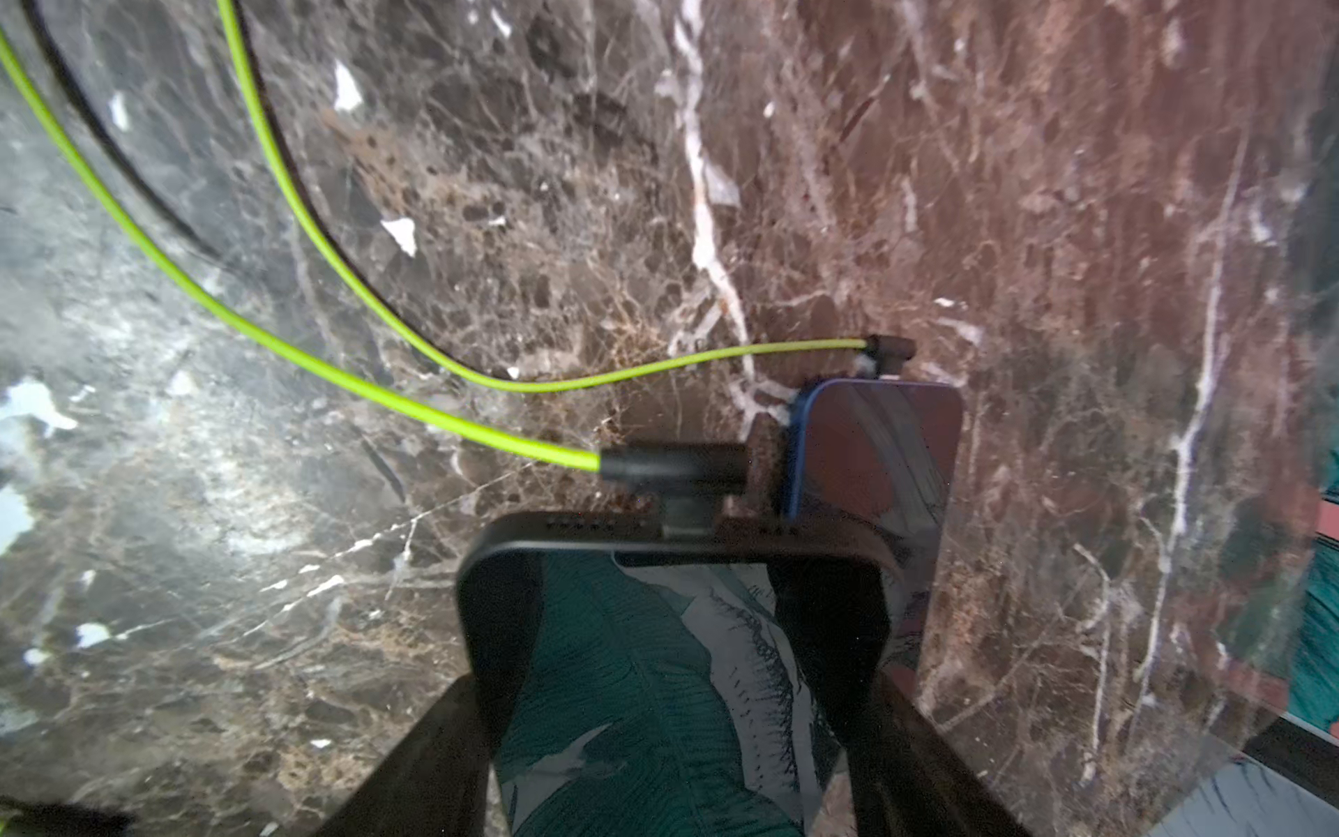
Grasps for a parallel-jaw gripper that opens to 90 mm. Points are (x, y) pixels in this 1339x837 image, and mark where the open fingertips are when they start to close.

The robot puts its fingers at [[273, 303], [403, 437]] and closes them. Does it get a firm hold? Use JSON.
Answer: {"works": false, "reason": "blocked"}

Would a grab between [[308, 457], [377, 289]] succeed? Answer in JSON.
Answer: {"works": true}

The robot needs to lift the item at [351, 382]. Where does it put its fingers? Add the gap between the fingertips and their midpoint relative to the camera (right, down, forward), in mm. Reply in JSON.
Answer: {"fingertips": [[320, 428], [376, 324]], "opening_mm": 26, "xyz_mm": [-74, -12, 110]}

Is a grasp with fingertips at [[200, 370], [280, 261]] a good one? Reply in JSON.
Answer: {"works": true}

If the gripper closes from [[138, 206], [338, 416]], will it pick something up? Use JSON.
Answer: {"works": false, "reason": "slips"}

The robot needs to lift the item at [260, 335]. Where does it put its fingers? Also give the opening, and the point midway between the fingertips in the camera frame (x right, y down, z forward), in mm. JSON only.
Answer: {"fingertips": [[190, 359], [275, 259]], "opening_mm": 26, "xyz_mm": [-93, -24, 101]}

